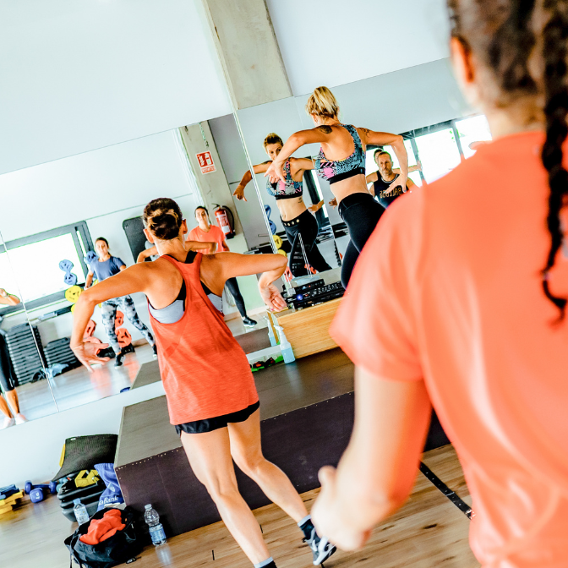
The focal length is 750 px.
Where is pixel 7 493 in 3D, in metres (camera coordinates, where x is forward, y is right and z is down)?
(5.12, -1.88, 1.42)

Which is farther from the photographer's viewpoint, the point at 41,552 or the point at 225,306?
the point at 225,306

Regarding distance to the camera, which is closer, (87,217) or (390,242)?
(390,242)

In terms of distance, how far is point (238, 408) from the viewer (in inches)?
106

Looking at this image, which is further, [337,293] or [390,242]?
[337,293]

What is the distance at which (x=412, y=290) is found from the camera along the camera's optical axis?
2.12 feet

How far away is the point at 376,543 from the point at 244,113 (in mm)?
3147

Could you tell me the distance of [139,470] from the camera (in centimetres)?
375

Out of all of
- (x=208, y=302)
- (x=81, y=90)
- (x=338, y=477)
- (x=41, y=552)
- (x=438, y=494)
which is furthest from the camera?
(x=81, y=90)

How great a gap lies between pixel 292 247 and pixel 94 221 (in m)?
1.40

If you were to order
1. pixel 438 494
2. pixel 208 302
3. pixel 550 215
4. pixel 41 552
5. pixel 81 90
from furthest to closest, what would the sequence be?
pixel 81 90, pixel 41 552, pixel 438 494, pixel 208 302, pixel 550 215

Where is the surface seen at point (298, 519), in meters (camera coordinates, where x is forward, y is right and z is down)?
(3.06, 0.06, 0.97)

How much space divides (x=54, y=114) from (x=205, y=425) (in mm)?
3154

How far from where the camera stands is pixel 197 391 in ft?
8.65

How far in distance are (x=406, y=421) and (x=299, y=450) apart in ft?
10.6

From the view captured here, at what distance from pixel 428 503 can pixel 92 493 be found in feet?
6.81

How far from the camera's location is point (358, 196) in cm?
455

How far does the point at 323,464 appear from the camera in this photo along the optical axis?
12.7ft

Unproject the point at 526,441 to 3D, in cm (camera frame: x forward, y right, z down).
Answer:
(64, 21, 14)

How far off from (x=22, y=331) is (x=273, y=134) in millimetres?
2230

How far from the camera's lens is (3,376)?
528 centimetres

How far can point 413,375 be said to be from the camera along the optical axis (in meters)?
0.67

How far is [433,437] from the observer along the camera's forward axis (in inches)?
157
